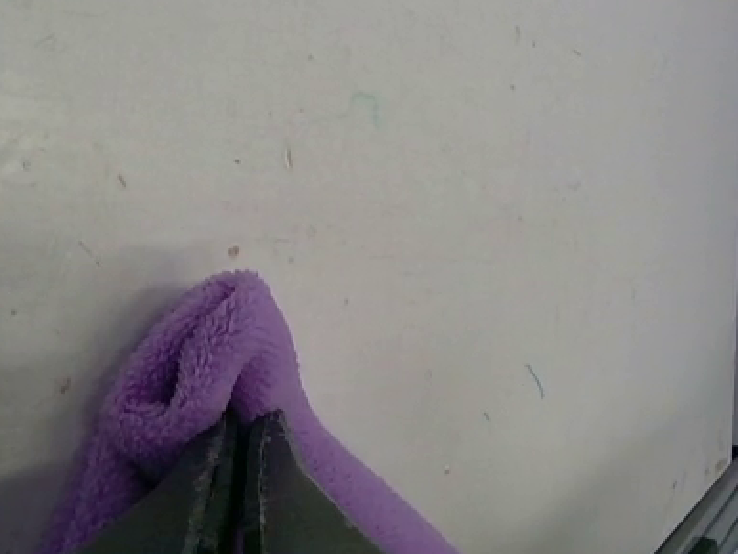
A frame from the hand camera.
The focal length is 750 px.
**Question:** With pixel (381, 107) as zero, what's the depth of pixel (704, 182), in inches? Digits only.
**Answer:** 13.2

**Question:** Camera-to-pixel (517, 20) range, in inches? Digits only.
**Answer:** 11.3

**Question:** Along the camera's optical axis, how much farther is pixel (612, 501) than pixel (408, 237), in inches? Digits only.
**Answer:** 6.9

**Question:** From where this photo was taken, how far away is pixel (146, 268), in inches? Digits only.
**Answer:** 5.7

**Question:** How far is pixel (146, 268) from pixel (517, 20), in inches? Digits only.
**Answer:** 7.7

**Question:** What is the depth value of pixel (392, 165), in inches? Digits only.
**Answer:** 8.6

